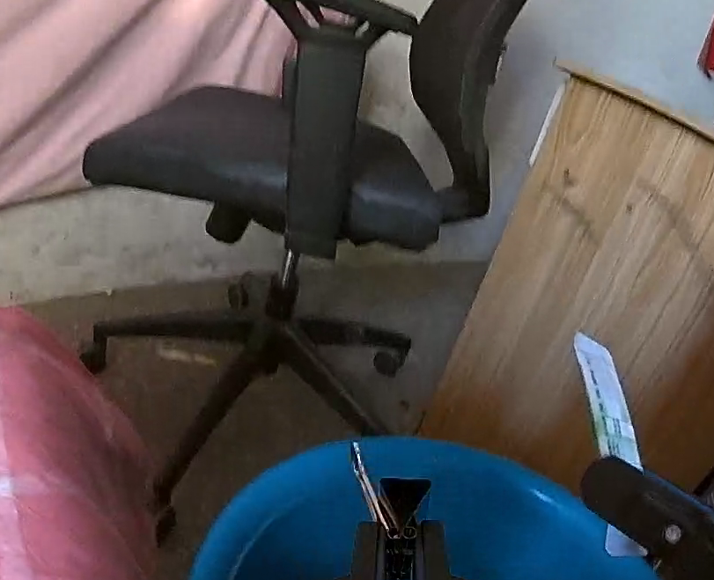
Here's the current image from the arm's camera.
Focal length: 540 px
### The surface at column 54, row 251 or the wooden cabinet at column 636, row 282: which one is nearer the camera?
The wooden cabinet at column 636, row 282

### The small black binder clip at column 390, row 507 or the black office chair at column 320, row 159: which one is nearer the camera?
The small black binder clip

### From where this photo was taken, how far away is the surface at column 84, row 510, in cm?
Approx. 16.9 centimeters

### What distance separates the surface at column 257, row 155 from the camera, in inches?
Approx. 22.1 inches

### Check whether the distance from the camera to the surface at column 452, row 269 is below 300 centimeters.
Yes

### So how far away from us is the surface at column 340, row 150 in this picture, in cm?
Approx. 49.0 centimeters

